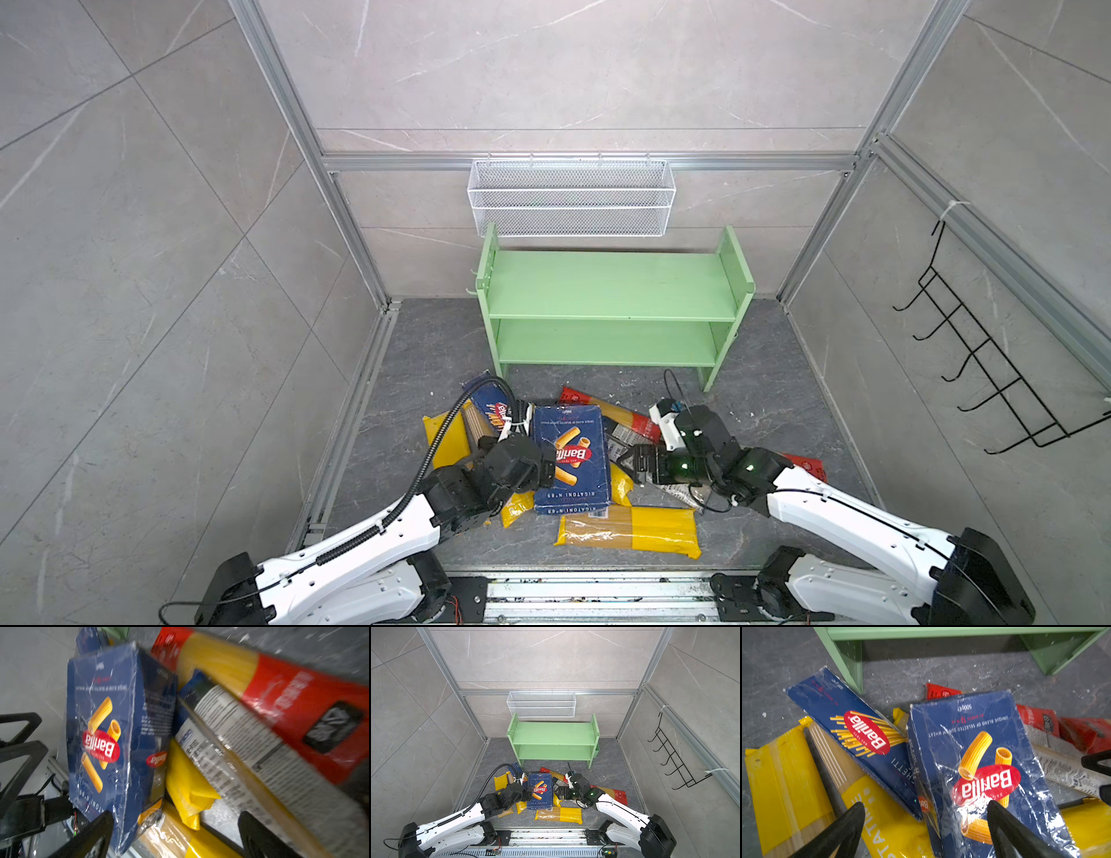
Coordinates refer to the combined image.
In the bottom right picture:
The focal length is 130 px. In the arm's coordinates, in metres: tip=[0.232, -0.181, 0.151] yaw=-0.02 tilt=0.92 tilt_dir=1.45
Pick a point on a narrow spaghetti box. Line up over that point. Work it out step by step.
Narrow spaghetti box: at (853, 734)
Going straight down, the gripper lands at: (916, 807)
Error right in the image ≈ -0.095 m
Error up in the image ≈ 0.088 m
Image right, in the arm's axes = (cos(yaw), sin(yaw)) = (cos(-0.02), sin(-0.02)) = (1.000, -0.020)
Image up, in the arm's axes = (-sin(yaw), cos(yaw)) = (0.020, 1.000)
Move = error right × image right + error up × image up = -0.095 × (1.000, -0.020) + 0.088 × (0.020, 1.000) = (-0.093, 0.090) m
New position = tip + move = (0.232, -0.181) + (-0.093, 0.090) = (0.139, -0.091) m
Length of the move = √((-0.093)² + 0.090²) = 0.129 m
Lined up already (within 0.02 m)? 0.129 ≥ 0.02, so no
